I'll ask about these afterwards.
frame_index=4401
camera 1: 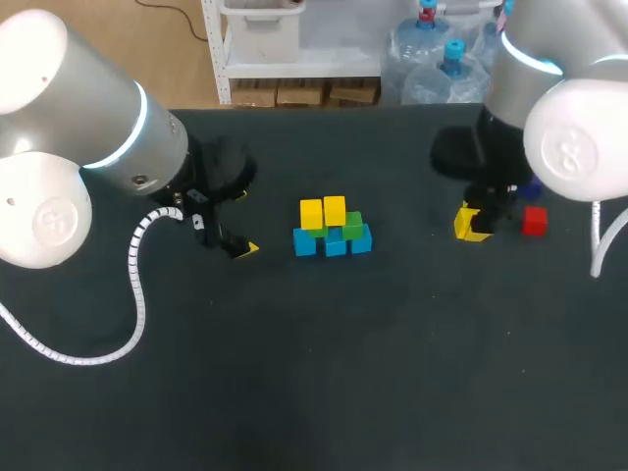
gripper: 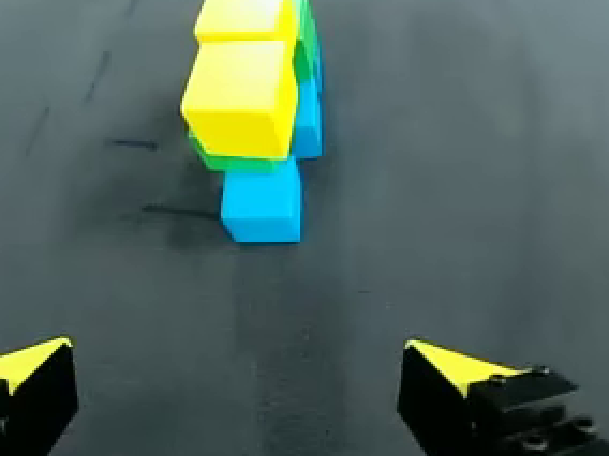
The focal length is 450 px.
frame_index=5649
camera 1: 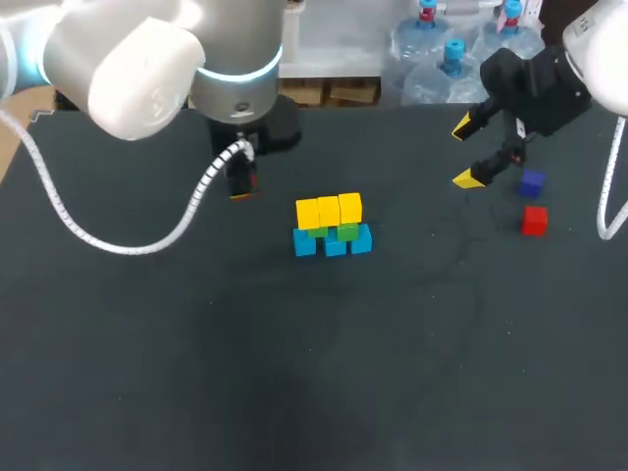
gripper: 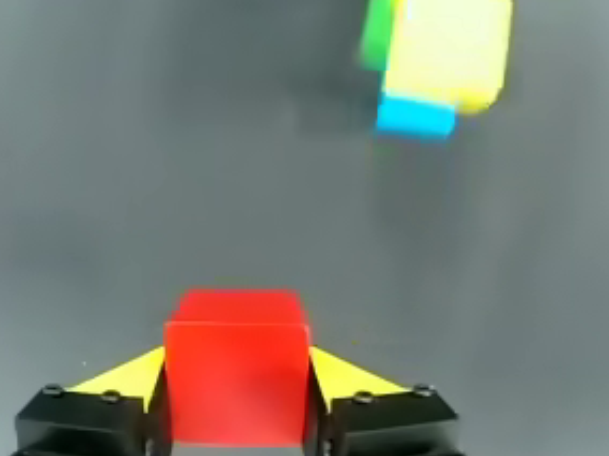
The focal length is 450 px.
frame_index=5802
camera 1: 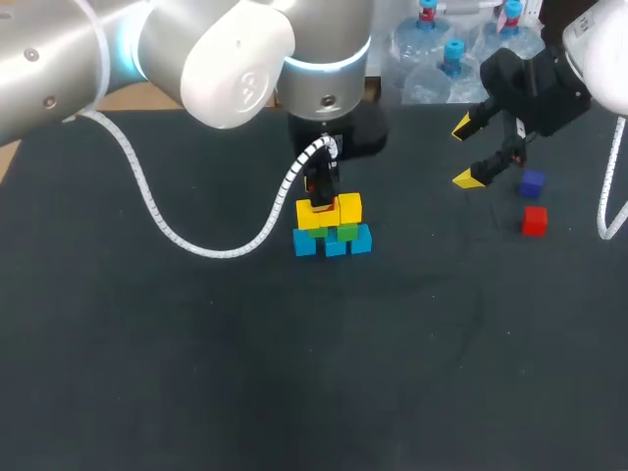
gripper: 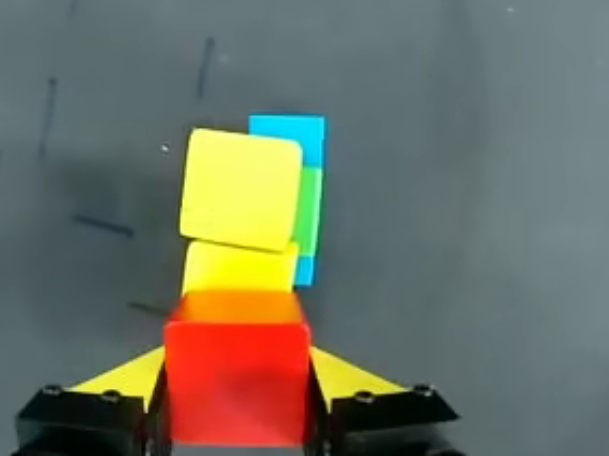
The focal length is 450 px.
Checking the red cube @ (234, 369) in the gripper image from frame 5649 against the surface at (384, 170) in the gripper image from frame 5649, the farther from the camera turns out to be the surface at (384, 170) in the gripper image from frame 5649.
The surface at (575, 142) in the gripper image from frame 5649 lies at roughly 19 centimeters from the camera.
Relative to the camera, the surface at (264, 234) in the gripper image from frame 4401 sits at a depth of 20 centimeters.
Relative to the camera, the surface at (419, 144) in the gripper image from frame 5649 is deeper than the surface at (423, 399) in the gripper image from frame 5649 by 12 centimeters.
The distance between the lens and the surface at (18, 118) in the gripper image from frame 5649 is 23 centimeters.
